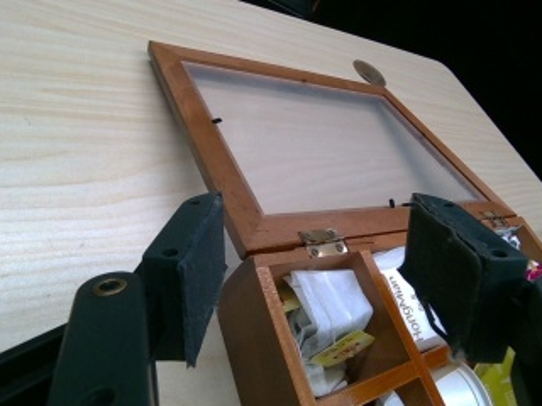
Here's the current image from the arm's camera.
**Question:** Depth reading at the surface at (327,308)?
**Answer:** 16.5 cm

**Question:** Camera-to-surface at (41,136) range?
**Answer:** 20.5 cm

**Question:** Work out how far the surface at (48,193) is from the camera's viewpoint.
**Answer:** 18.8 cm

**Question:** How much farther than the surface at (244,373) is the surface at (178,58) from the camera?
**Answer:** 10.4 cm

**Question:** Guess how far the surface at (449,98) is from the lens.
**Answer:** 53.3 cm

**Question:** How far is the surface at (41,136) located from the surface at (244,373)?
**Answer:** 16.5 cm

